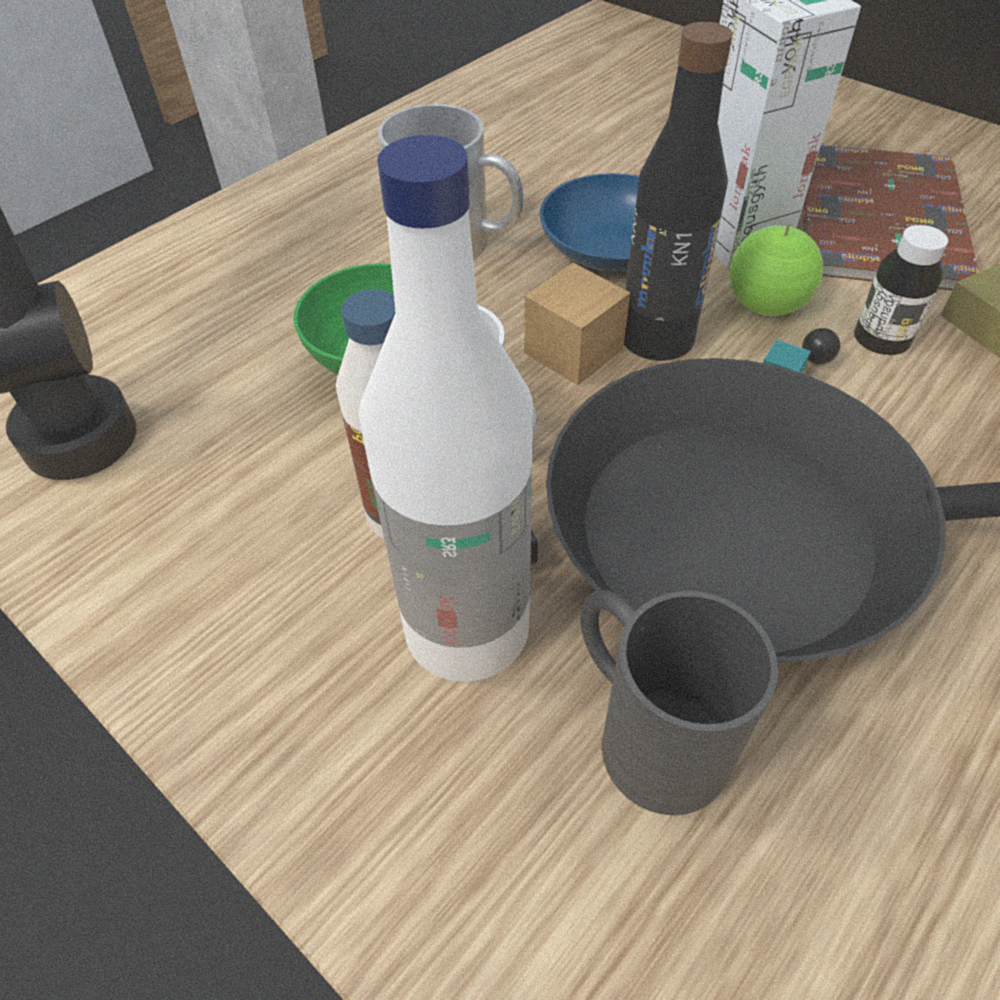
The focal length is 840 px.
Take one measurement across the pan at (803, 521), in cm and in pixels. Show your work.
Actual size ≈ 23.9 cm
Edges: (559, 433), (939, 571)
Size in pixels = √((939 - 559)² + (571 - 433)²) = 404 px
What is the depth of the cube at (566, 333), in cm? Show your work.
Actual size ≈ 7.8 cm
Edges: (546, 366), (601, 278)
Size in pixels = √((601 - 546)² + (366 - 278)²) = 104 px
Depth = focal length × actual size / size in pixels = 840 × 7.8 / 104 = 63.0 cm
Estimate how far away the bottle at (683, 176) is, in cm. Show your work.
Actual size ≈ 23.3 cm
Edges: (647, 358), (714, 23)
Size in pixels = √((714 - 647)² + (358 - 23)²) = 342 px
Depth = focal length × actual size / size in pixels = 840 × 23.3 / 342 = 57.2 cm
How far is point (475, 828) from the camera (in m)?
0.434
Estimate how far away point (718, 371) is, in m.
0.593
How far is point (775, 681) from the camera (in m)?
0.368
